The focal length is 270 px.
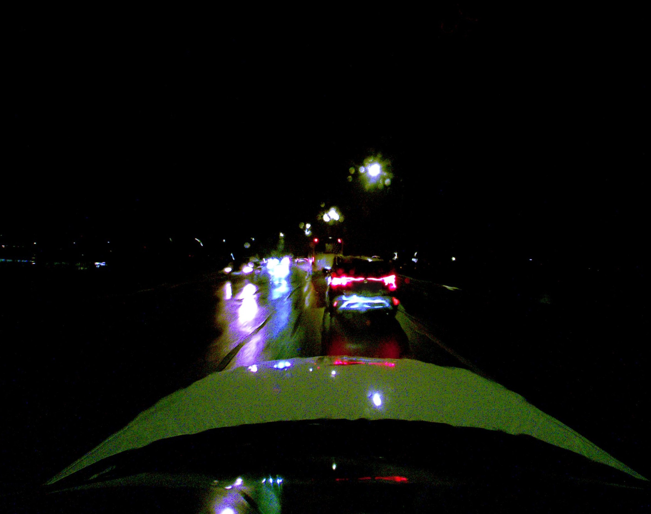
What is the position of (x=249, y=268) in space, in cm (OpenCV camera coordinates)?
(-520, 79, 1876)

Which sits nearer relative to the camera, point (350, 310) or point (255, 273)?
point (350, 310)

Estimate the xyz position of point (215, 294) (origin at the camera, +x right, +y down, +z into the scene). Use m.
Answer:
(-4.46, 1.48, 11.10)

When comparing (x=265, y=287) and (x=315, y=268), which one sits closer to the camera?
(x=265, y=287)

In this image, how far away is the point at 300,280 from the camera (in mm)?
16915

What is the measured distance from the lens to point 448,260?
2079 centimetres

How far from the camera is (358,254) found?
6118mm

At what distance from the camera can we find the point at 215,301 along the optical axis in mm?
9306

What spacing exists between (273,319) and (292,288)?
6.22 meters

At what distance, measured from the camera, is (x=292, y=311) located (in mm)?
7519

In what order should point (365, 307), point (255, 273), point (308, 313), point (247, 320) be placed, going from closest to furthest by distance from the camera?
1. point (365, 307)
2. point (247, 320)
3. point (308, 313)
4. point (255, 273)

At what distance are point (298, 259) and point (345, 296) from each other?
49542 millimetres

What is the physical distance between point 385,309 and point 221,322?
3.79 metres

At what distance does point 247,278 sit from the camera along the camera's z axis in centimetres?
1852

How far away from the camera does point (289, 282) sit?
15.5 m

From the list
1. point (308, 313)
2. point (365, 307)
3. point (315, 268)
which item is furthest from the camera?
point (315, 268)

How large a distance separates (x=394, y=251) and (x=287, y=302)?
4.50m

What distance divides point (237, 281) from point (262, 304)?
10.4 m

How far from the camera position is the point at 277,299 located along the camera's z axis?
9920mm

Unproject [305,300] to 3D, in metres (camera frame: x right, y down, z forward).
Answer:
(-0.68, 1.48, 9.21)

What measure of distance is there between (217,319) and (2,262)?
9.70 m

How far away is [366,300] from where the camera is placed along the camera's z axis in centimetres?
576

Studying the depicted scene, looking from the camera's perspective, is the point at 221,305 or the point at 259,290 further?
the point at 259,290
